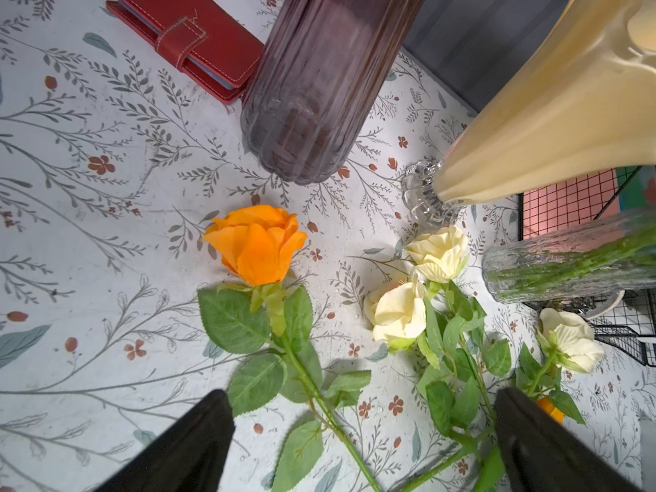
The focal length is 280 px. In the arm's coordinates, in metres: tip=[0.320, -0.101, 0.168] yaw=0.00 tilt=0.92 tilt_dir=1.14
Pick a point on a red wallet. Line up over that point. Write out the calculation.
Red wallet: pixel (206, 37)
Going straight down, the gripper lands at: (269, 373)
Error right in the image: about -0.086 m
Error up in the image: about 0.254 m
Image right, in the arm's axes = (cos(yaw), sin(yaw)) = (cos(0.00), sin(0.00)) = (1.000, 0.000)
Image up, in the arm's axes = (-sin(yaw), cos(yaw)) = (0.000, 1.000)
Move = error right * image right + error up * image up = -0.086 * (1.000, 0.000) + 0.254 * (0.000, 1.000) = (-0.086, 0.254) m
New position = tip + move = (0.320, -0.101) + (-0.086, 0.254) = (0.234, 0.153) m
Length of the move = sqrt((-0.086)^2 + 0.254^2) = 0.268 m
Already lined up (within 0.02 m)? 0.268 >= 0.02, so no
